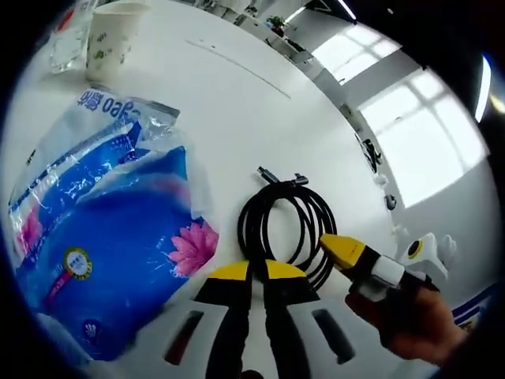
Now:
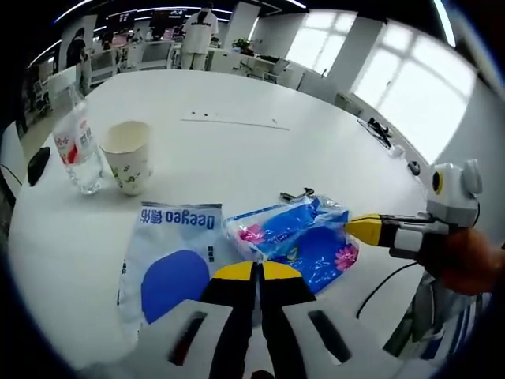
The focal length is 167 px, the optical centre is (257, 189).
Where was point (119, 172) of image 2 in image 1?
[92, 42]
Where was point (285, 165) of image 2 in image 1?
[275, 121]
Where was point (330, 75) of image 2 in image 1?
[345, 85]
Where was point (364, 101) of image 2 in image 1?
[367, 122]
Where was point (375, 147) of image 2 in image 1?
[363, 165]
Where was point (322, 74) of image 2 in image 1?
[338, 81]
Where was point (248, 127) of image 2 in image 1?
[251, 74]
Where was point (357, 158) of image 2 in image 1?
[347, 160]
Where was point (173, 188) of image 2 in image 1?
[135, 85]
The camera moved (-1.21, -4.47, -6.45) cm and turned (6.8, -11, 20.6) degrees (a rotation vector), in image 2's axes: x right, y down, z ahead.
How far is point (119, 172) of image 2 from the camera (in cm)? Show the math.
Same point in image 1: (92, 42)
Lens distortion: too large to triangulate
Depth ≈ 14.2 cm
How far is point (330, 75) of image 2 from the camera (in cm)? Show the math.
Same point in image 1: (345, 85)
Lens distortion: too large to triangulate
Depth ≈ 226.5 cm
